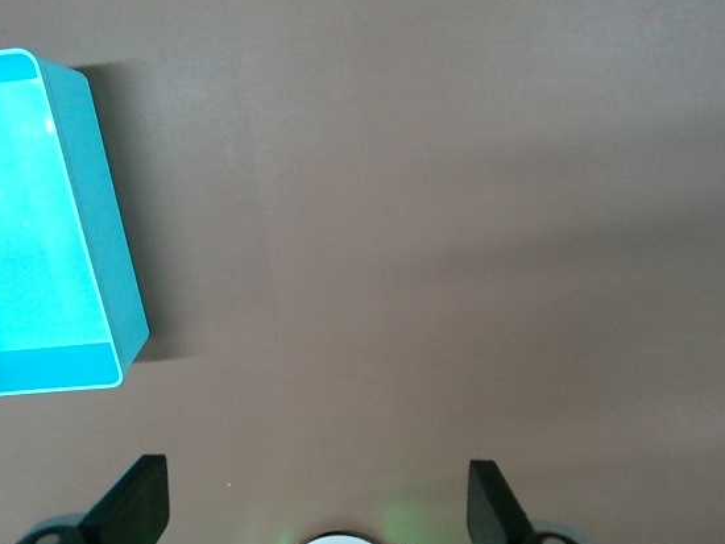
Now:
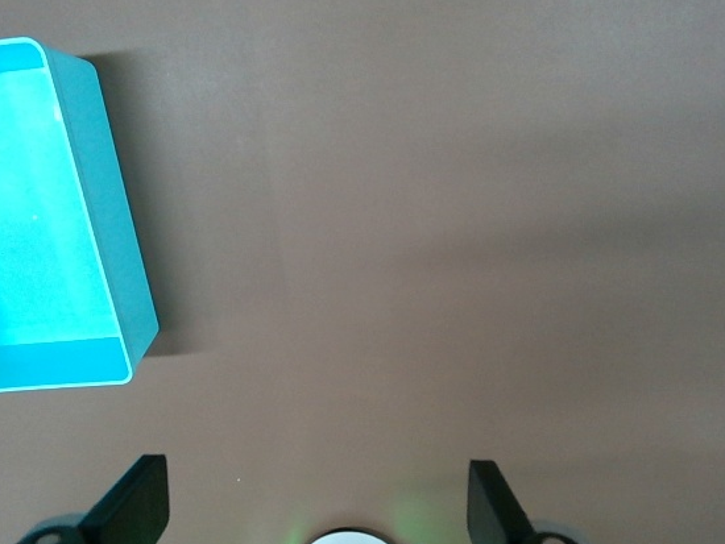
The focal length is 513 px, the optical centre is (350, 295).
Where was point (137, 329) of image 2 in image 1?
[128, 335]
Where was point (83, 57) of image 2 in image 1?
[76, 68]
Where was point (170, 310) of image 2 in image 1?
[161, 315]
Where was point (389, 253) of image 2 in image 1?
[375, 258]
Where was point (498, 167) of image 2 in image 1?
[480, 174]
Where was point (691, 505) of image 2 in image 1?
[675, 503]
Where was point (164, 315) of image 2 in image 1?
[154, 321]
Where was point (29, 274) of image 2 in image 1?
[21, 281]
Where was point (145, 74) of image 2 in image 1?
[136, 84]
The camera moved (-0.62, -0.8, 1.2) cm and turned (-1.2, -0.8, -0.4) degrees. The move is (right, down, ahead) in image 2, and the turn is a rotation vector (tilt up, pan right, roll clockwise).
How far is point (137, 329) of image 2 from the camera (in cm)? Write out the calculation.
Match in image 1: (128, 335)
Lens distortion: small
With the camera's turn undone = (128, 335) rotated by (1.2, 0.8, 0.4) degrees = (137, 322)
Shift in y = 322 − 329 = -7 px, too small to triangulate
Depth by eye ≈ 54.2 cm
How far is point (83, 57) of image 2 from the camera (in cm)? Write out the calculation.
Match in image 1: (76, 68)
Lens distortion: small
With the camera's turn undone = (76, 68) rotated by (1.2, 0.8, 0.4) degrees = (84, 55)
Shift in y = 55 − 57 = -2 px, too small to triangulate
Depth by eye ≈ 50.2 cm
